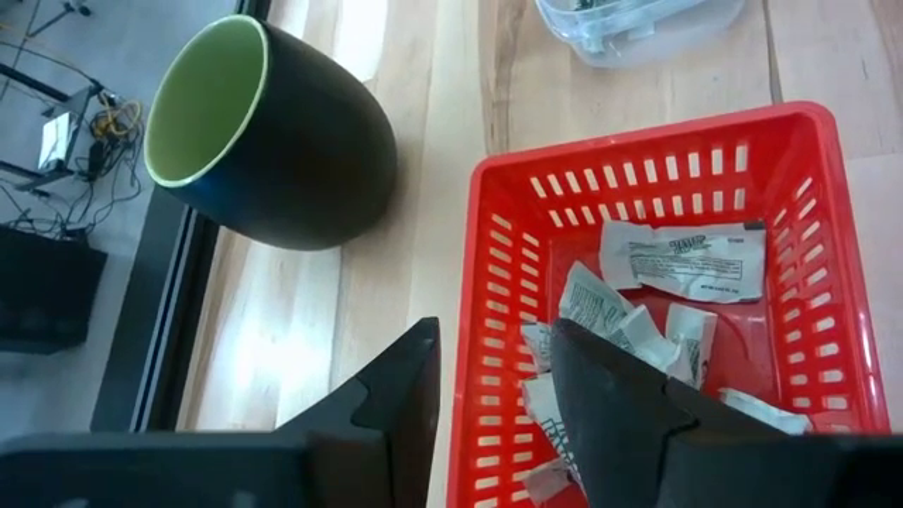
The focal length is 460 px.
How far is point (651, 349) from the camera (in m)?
0.163
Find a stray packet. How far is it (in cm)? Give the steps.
Position in the image: (700, 261)
Endpoints: (681, 295), (682, 227)
Size in pixels = √((682 - 681)² + (295 - 227)²) = 68 px
Physical size ≈ 2.7 cm
Distance from the camera = focal length · physical size / size in pixels = 460 · 2.7 / 68 = 18.3 cm
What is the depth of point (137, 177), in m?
2.205
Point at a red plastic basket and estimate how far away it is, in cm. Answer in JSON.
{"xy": [741, 167], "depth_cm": 15.6}
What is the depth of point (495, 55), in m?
0.265
